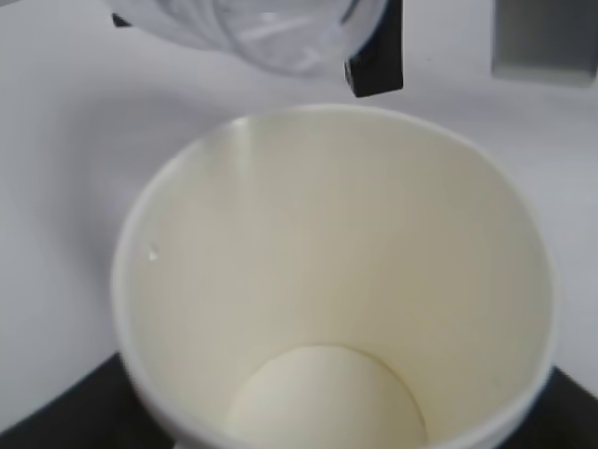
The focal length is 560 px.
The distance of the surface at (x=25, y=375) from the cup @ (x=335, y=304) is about 110 millimeters.
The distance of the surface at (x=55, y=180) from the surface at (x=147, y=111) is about 63 millimeters.
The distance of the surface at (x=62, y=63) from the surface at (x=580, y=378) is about 307 millimeters.
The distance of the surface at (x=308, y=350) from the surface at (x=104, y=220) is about 122 millimeters.
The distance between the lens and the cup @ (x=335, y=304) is 149 millimeters.
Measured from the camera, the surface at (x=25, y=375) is 190 millimeters away.
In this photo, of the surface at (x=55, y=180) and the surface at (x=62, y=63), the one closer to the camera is the surface at (x=55, y=180).
